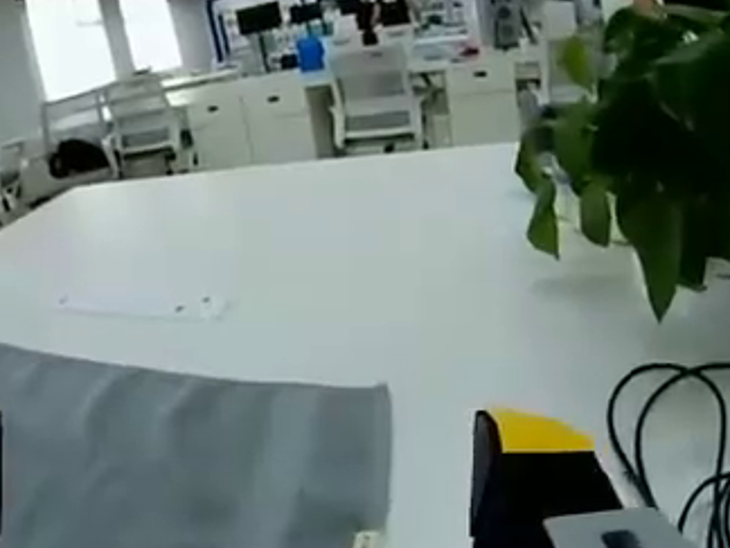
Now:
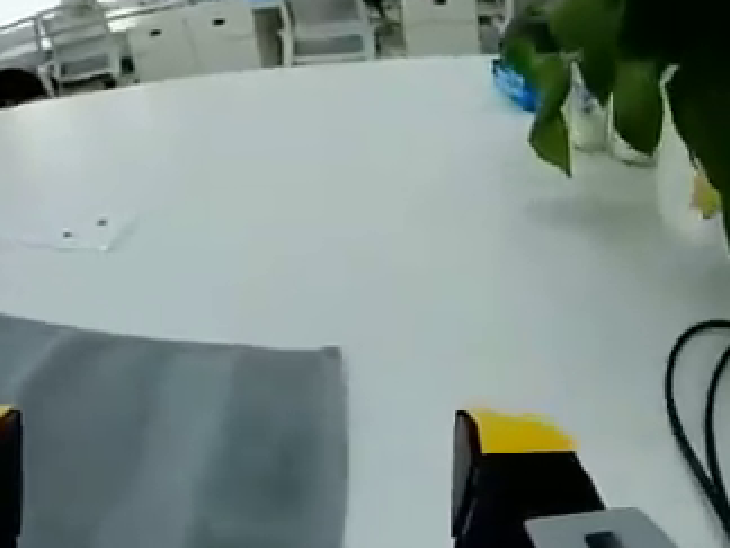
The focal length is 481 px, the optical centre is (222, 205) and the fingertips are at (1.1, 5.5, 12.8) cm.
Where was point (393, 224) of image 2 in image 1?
[426, 300]
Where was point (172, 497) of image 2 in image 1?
[281, 481]
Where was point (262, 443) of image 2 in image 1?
[335, 451]
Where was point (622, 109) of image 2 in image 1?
[587, 215]
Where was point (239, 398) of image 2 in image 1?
[321, 420]
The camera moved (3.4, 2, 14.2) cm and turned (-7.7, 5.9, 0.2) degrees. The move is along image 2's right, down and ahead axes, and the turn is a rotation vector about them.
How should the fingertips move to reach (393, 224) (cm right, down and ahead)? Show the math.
Same point in image 1: (426, 300)
Lens distortion: too large to triangulate
Depth by eye: about 35.4 cm
Right of the camera: about 13.1 cm
Down from the camera: about 1.4 cm
Offset = (right, down, depth) - fingertips = (13.1, 1.4, 35.4) - (1.1, 5.5, 12.8) = (12.0, -4.1, 22.6) cm
Between the fingers? no
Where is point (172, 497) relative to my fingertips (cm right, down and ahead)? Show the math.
Same point in image 1: (281, 481)
Lens distortion: too large to triangulate
Depth by eye: about 18.8 cm
Right of the camera: about -2.3 cm
Down from the camera: about 13.2 cm
Offset = (right, down, depth) - fingertips = (-2.3, 13.2, 18.8) - (1.1, 5.5, 12.8) = (-3.4, 7.7, 6.0) cm
Between the fingers? no
